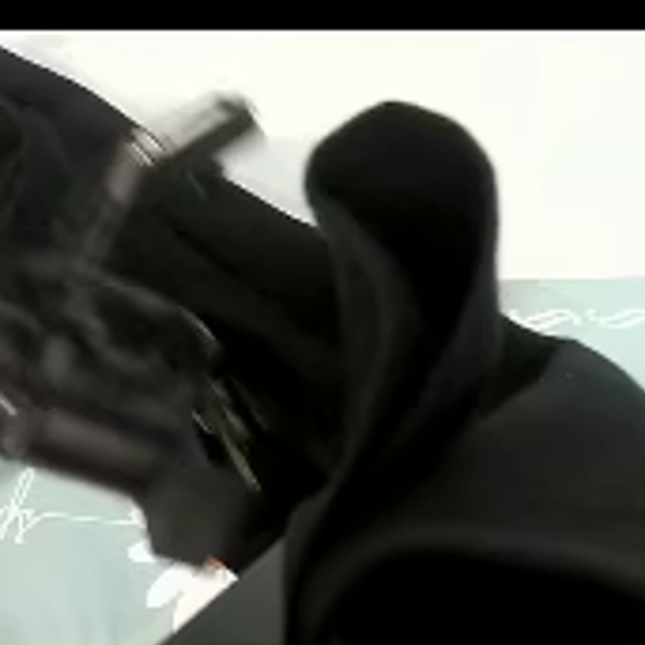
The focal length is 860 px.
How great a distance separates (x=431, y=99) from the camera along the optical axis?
0.452 meters

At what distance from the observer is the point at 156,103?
511 mm

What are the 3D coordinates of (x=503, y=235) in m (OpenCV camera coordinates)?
(0.088, -0.042, 0.427)

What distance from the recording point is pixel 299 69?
0.481m

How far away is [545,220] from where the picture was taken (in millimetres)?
420

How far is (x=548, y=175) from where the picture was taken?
42.4 centimetres

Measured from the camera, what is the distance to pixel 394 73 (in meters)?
0.461

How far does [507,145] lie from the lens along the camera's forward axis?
0.434 m

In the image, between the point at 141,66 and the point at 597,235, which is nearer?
the point at 597,235

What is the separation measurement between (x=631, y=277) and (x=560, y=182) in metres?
0.057

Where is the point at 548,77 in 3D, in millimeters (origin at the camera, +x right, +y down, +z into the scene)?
(109, -118, 432)

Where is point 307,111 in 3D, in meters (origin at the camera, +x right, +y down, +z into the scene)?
(-0.008, -0.113, 0.476)

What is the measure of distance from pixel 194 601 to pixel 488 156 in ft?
0.903

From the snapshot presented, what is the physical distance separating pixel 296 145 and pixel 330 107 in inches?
1.04

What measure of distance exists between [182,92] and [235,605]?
404mm

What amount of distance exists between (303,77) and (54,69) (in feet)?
0.547

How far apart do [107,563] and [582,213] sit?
1.019 ft

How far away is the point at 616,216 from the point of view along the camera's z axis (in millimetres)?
409

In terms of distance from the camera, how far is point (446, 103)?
17.67 inches

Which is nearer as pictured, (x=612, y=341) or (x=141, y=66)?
(x=612, y=341)

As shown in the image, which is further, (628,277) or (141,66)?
(141,66)
